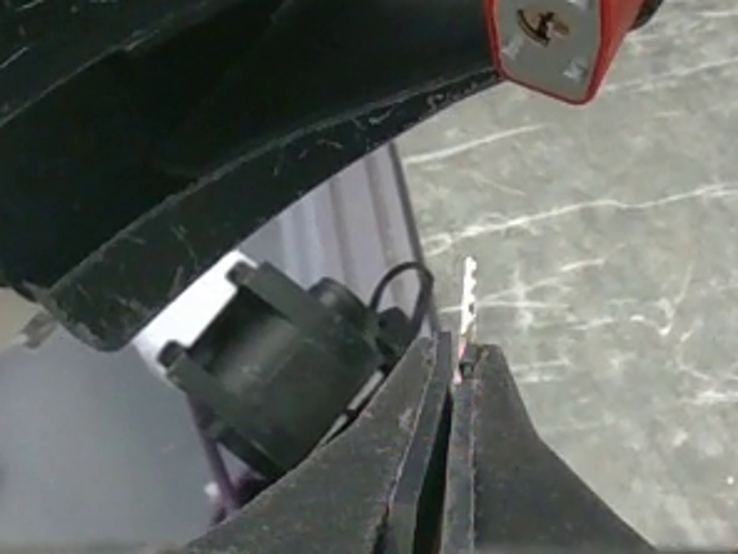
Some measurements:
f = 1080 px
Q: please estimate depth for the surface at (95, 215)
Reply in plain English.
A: From where the picture was taken, the surface at (95, 215) is about 19.8 centimetres away.
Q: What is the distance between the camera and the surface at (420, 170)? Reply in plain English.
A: Looking through the camera, the surface at (420, 170) is about 73.3 centimetres away.
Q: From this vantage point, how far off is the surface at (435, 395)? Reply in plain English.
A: The surface at (435, 395) is at a depth of 12.0 centimetres.
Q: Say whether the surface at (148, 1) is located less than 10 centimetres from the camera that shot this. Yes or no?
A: No
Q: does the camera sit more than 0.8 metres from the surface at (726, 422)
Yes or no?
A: No
